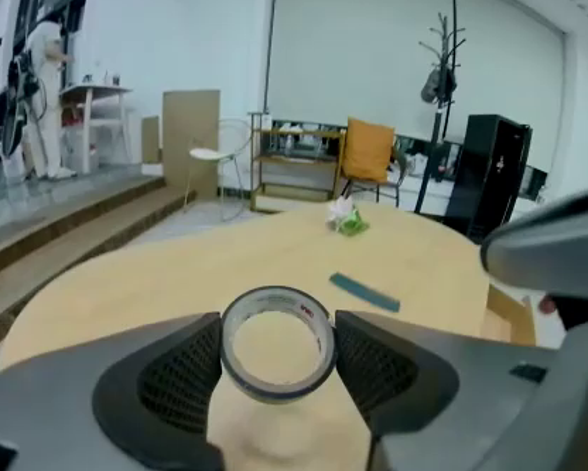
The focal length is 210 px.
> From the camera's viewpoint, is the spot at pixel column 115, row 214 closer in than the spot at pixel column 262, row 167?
Yes
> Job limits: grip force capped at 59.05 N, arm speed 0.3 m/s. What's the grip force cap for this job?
59.05 N
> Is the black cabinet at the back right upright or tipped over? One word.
Upright
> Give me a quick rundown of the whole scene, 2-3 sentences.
The wrist camera looks over a light wooden table with a dark flat strip and a crumpled green and white item on it, and a ring-shaped roll is held in the gripper. Behind the table are chairs, a low shelf, a coat stand and a black cabinet. A person in white stands on a raised area at the left, up some wooden steps.
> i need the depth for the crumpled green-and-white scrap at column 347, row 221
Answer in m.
0.52 m
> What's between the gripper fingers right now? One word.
Tape
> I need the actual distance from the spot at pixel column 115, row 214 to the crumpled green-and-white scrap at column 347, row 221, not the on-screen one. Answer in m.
1.55 m
